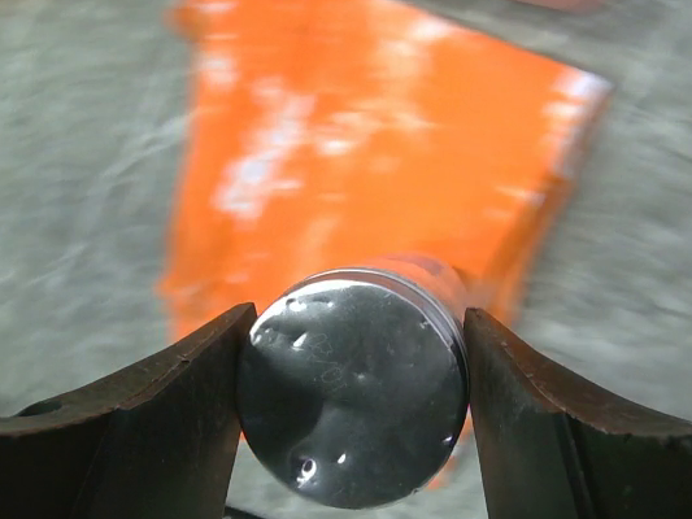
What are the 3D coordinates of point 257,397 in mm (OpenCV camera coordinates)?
(-21, 33, 123)

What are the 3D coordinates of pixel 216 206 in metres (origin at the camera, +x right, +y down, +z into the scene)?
(-0.082, -0.033, 0.329)

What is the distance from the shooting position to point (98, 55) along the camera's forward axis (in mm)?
399

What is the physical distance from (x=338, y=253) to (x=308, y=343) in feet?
0.644

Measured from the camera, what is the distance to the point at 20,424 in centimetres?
6.5

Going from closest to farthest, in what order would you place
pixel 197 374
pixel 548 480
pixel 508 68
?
pixel 548 480 → pixel 197 374 → pixel 508 68

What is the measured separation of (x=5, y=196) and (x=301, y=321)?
1.334ft

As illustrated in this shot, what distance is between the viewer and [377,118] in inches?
12.02

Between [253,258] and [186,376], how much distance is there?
0.231 meters

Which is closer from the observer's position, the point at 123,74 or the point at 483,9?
the point at 483,9

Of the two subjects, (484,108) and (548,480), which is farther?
(484,108)

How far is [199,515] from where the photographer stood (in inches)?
4.17

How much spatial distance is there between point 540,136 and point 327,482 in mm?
210

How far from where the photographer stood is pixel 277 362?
12.2 centimetres

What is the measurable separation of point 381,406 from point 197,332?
46 mm

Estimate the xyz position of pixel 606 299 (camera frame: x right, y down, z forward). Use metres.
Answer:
(0.159, 0.024, 0.302)

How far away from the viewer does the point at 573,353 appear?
1.009ft

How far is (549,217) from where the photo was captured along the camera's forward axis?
0.306m

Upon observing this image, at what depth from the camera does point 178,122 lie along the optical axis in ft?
1.247

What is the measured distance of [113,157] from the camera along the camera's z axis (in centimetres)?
39.6

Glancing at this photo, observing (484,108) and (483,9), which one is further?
(483,9)

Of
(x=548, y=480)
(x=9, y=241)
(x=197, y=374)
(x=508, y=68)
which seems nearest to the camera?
(x=548, y=480)

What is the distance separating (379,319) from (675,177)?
10.43 inches
